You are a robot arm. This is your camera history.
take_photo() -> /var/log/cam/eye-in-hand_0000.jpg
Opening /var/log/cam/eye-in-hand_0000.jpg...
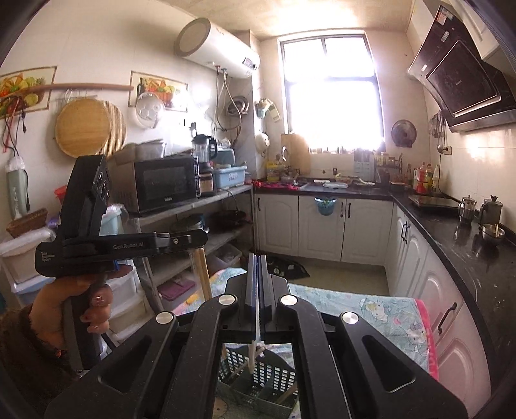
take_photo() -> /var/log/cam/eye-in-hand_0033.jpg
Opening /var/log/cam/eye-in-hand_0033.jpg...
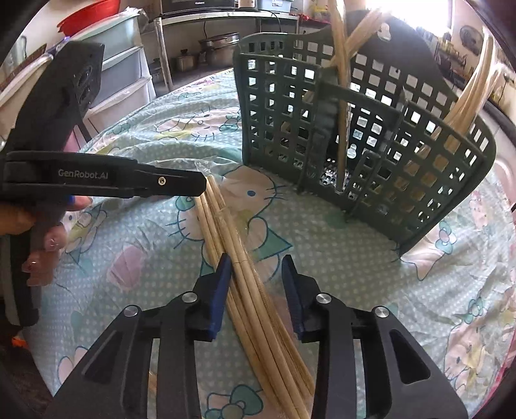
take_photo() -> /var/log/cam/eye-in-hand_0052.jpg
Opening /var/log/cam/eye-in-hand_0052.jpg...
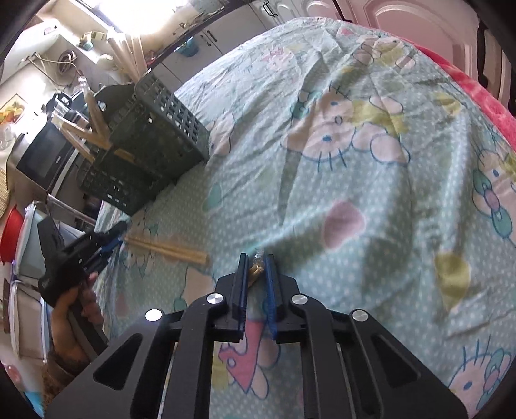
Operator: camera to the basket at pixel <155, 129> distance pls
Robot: 0.170 metres
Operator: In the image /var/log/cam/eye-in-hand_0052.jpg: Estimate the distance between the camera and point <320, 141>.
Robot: 0.144 metres
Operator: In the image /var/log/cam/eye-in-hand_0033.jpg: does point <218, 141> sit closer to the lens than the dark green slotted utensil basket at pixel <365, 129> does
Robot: no
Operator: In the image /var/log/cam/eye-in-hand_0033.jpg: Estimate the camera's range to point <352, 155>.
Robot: 0.177 metres
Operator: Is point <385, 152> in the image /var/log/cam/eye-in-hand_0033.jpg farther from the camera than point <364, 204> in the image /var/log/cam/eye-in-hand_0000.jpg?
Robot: no
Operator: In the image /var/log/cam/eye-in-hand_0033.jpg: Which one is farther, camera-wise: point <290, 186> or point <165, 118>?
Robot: point <165, 118>
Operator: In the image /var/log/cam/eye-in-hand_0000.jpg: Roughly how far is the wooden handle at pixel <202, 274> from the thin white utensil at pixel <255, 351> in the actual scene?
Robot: 0.180 metres
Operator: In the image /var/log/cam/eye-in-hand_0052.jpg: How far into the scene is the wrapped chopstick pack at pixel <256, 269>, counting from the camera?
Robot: 0.117 metres
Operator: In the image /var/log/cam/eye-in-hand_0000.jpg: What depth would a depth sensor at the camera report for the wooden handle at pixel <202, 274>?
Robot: 0.202 metres
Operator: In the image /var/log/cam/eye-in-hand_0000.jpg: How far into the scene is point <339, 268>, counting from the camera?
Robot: 1.625 metres
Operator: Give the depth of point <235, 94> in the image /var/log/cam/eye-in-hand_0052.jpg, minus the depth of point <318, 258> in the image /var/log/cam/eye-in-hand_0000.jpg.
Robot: -1.467 metres
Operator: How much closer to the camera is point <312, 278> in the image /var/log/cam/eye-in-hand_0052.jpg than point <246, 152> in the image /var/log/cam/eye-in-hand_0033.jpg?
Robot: 0.067 metres
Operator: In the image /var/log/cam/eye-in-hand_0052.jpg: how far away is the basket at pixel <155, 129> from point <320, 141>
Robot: 0.158 metres
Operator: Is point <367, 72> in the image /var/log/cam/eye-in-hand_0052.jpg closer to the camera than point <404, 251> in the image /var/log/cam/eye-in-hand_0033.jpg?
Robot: no
